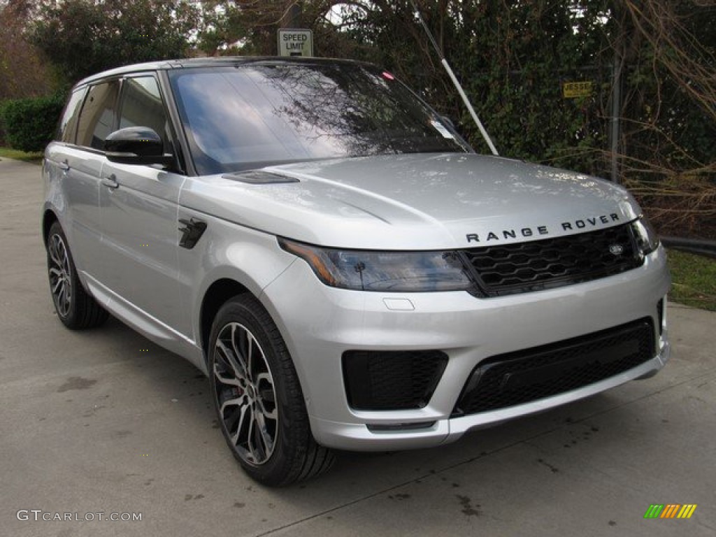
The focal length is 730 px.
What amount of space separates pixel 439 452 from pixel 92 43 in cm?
1851

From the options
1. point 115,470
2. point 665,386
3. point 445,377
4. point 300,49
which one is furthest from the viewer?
point 300,49

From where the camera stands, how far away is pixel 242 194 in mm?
3031

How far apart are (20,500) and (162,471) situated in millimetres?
575

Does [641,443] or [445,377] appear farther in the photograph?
[641,443]

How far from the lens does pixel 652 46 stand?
22.9 feet

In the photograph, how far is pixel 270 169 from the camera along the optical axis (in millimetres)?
3424

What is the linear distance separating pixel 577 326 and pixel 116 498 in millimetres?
1985

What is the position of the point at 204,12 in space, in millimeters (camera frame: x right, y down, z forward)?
(-4205, -7020, 19984)

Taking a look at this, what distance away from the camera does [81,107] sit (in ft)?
16.8

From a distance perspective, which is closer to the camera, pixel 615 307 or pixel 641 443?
pixel 615 307

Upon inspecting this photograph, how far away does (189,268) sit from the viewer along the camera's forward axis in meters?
3.30

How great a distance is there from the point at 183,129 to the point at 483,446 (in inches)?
81.8

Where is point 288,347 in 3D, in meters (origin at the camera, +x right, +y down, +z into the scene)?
(-0.26, 0.29, 2.69)

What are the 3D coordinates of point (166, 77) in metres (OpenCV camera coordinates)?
(-1.00, -0.99, 3.80)

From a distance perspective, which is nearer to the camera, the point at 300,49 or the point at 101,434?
the point at 101,434

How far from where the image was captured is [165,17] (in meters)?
20.0

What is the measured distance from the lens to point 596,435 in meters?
3.43

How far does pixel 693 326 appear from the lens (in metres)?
4.85

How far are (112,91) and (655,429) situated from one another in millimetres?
3648

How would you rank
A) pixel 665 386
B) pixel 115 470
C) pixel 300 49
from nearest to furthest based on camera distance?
1. pixel 115 470
2. pixel 665 386
3. pixel 300 49

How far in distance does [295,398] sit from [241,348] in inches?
16.6

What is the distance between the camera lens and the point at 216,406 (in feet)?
10.9
